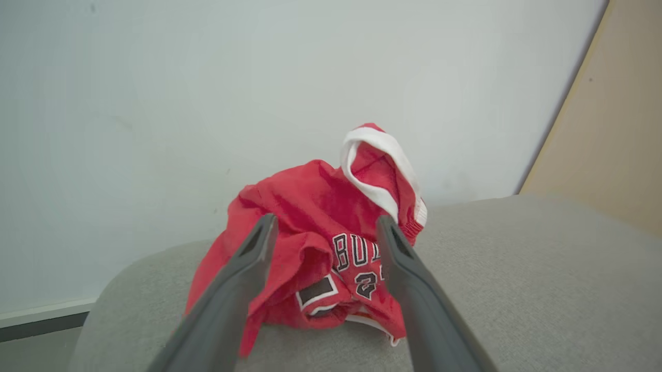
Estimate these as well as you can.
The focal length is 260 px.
From where the camera sits, does the wall at (x=206, y=78) lie nearer than the clothing at (x=311, y=206)?
Nope.
For my depth test, please say which of point (x=63, y=328) and point (x=375, y=305) is the farther object.
point (x=63, y=328)
Taking point (x=404, y=202) as the closer one, how much farther is point (x=61, y=315)? [cm] Round it.
33
Of point (x=299, y=224) and point (x=575, y=172), which lies nearer to the camera?
point (x=299, y=224)
